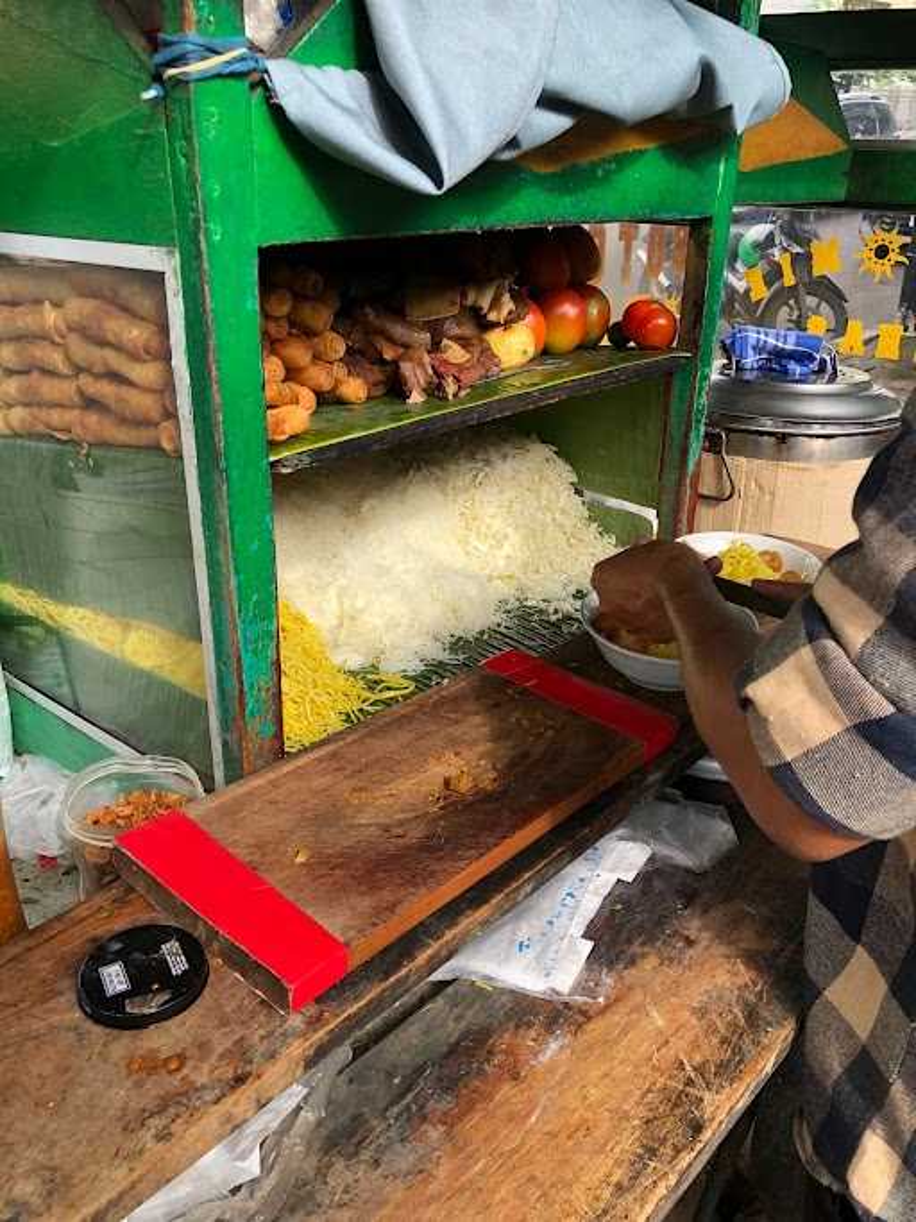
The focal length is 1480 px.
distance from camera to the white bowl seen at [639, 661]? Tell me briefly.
Somewhere near 1.52 m.
